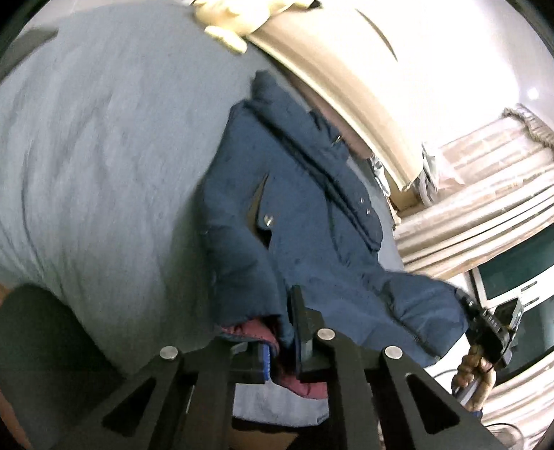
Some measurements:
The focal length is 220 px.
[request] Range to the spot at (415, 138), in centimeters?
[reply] Estimated at 82 cm.
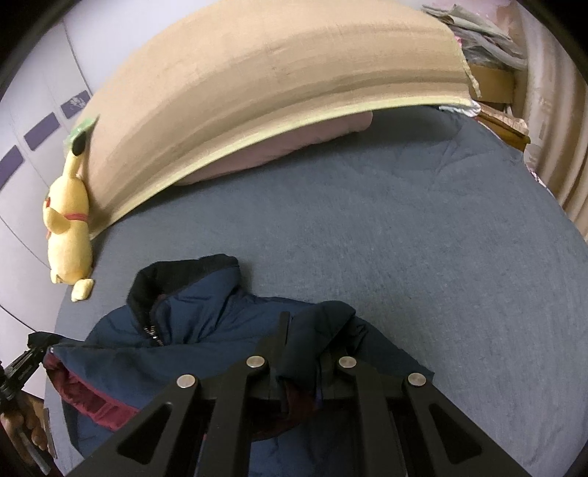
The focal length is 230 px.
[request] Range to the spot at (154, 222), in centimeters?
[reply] Estimated at 44 cm.
